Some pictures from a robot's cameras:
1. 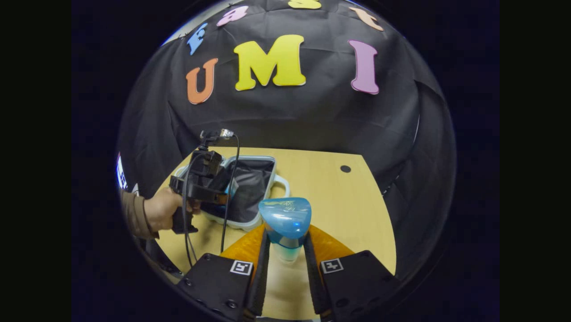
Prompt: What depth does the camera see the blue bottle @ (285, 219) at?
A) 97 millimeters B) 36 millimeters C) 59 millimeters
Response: A

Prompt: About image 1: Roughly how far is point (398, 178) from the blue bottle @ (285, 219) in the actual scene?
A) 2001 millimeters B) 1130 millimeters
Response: B

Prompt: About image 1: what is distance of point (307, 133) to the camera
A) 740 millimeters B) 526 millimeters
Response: A

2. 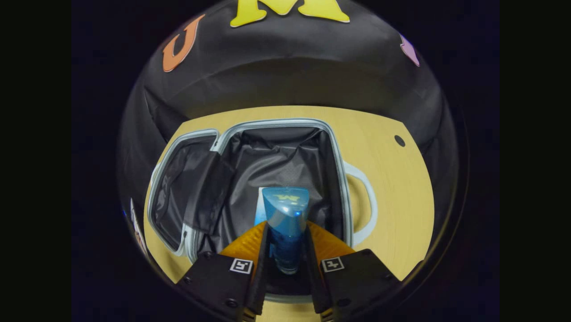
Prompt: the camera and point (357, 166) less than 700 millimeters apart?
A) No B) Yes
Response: B

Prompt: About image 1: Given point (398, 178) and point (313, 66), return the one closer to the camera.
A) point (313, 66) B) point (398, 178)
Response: A

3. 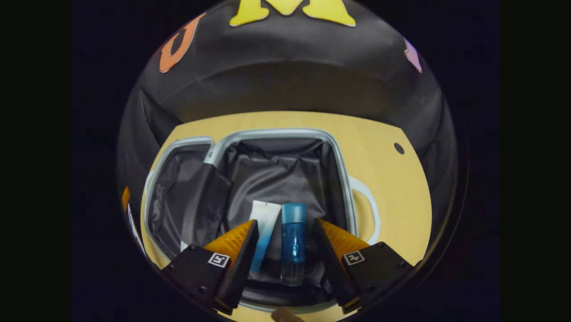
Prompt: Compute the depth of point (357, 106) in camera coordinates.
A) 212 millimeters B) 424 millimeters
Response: B

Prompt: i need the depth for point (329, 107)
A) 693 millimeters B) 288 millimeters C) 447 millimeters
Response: C

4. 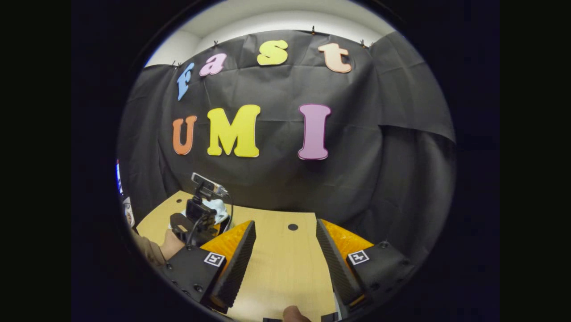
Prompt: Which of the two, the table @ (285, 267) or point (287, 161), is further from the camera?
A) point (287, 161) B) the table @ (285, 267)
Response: A

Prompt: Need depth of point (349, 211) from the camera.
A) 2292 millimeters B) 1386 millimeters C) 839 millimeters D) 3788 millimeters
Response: C

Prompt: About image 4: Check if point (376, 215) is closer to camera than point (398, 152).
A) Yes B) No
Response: B

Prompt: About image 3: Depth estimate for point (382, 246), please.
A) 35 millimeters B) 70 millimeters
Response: B

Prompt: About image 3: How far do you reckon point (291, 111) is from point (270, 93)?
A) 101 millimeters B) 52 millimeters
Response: A

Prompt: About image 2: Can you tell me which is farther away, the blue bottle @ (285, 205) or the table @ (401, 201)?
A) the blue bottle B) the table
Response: B

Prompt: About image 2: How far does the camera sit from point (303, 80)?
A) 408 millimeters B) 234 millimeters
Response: A

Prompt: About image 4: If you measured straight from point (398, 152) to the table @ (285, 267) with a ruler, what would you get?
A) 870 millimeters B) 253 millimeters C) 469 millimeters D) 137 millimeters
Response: A

